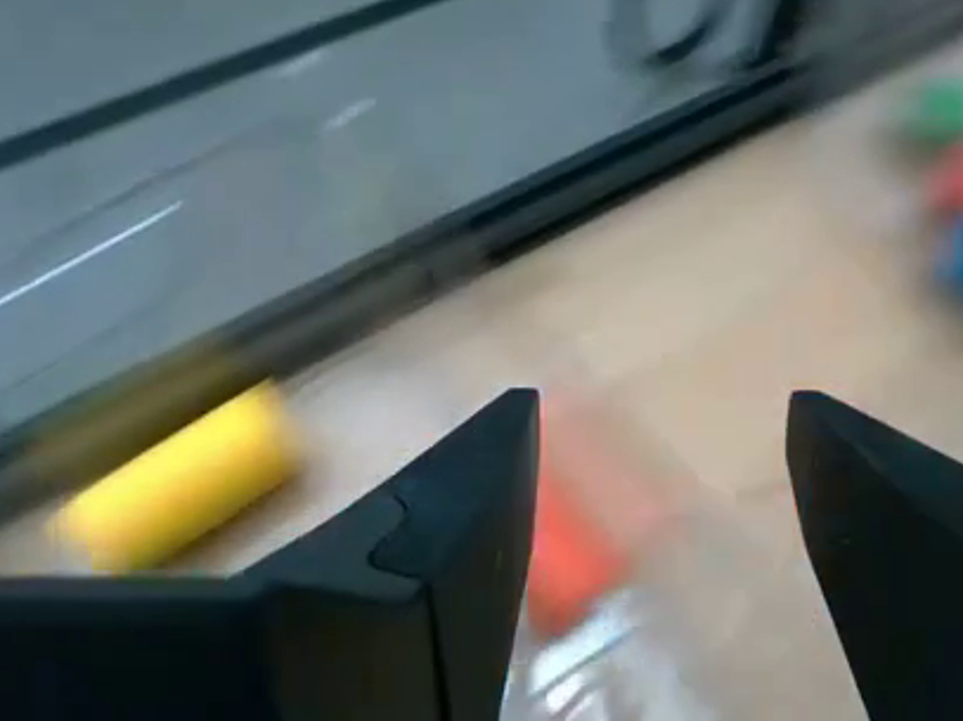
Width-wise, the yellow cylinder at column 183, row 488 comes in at 2.8 cm.
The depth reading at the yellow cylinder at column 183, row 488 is 21.1 cm.
